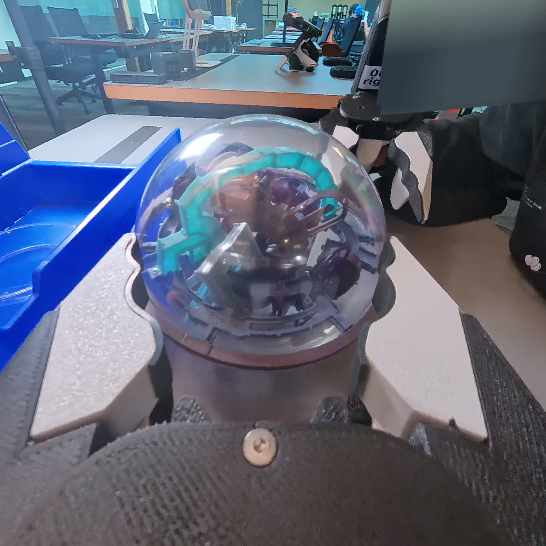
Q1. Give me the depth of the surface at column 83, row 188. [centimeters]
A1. The surface at column 83, row 188 sits about 35.2 cm away.

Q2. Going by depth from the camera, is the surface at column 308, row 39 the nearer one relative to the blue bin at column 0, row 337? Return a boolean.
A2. false

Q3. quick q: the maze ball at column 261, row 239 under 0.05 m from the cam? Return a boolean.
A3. false

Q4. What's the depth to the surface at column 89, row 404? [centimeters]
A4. That's 6.1 cm.

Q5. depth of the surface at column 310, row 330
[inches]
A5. I'd say 4.9 in.

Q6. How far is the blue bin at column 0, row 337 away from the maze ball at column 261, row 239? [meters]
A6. About 0.115 m apart.

